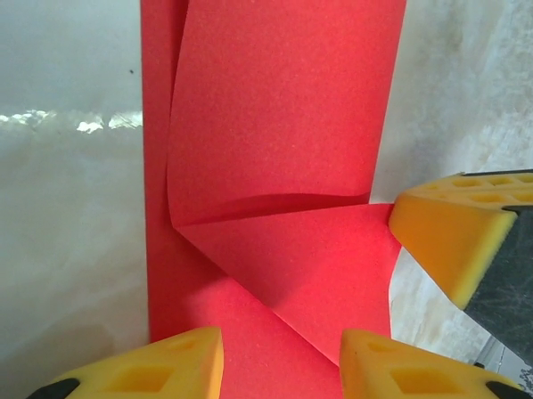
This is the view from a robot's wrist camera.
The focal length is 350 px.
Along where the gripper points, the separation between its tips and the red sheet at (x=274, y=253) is 27 millimetres.
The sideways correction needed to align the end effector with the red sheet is 3 millimetres to the left.
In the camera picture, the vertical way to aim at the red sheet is up.
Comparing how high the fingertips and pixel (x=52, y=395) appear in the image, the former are higher.
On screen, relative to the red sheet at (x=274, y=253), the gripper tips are lower.
